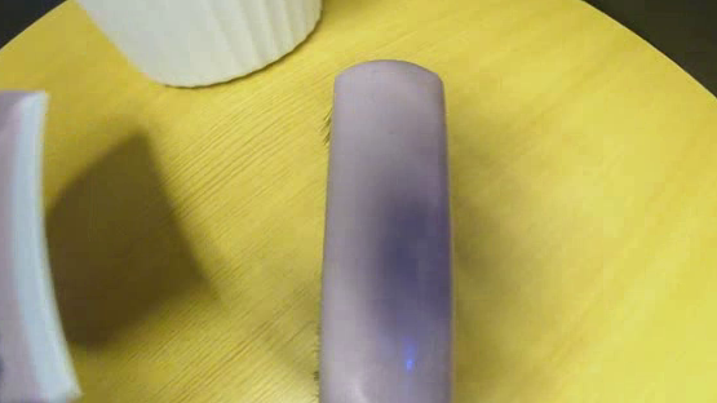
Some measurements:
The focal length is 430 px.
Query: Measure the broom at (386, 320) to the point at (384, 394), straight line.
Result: 1.9 cm.
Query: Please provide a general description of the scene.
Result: A rounded yellow tabletop with a wood-grain pattern holds a long, smooth, pale purple object with a few bristles visible along its side. A white ribbed container stands near the far edge, and part of a pale purple and white object enters the view from the left. The area beyond the table is dark.
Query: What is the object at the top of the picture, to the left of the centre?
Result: A white ribbed container.
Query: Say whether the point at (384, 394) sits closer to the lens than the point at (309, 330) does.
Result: Yes.
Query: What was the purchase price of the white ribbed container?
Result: The price of the container cannot be determined from the photograph.
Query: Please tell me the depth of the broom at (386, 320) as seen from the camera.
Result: 9.1 cm.
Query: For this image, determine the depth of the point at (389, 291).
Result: 9.4 cm.
